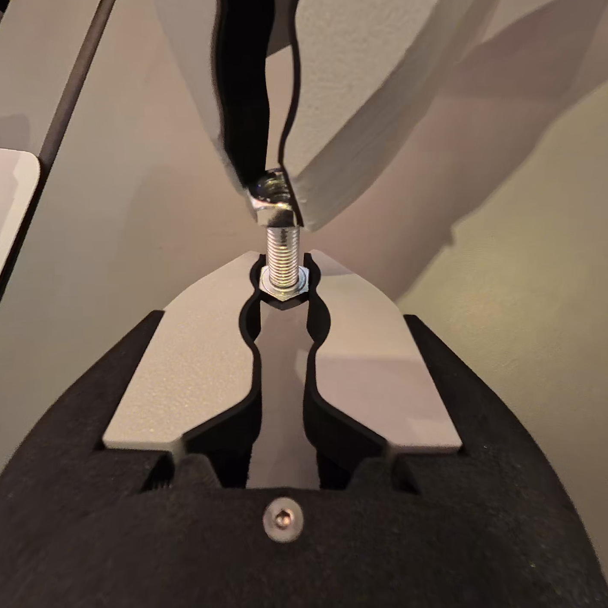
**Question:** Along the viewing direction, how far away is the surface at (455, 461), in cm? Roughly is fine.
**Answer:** 7 cm

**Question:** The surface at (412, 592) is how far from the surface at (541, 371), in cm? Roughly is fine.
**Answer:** 15 cm

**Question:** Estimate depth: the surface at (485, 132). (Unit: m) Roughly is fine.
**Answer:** 0.18 m

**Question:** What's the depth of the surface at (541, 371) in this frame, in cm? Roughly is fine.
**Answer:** 16 cm

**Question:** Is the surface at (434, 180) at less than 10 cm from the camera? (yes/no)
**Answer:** no

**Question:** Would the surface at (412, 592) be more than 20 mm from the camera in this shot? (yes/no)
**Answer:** yes

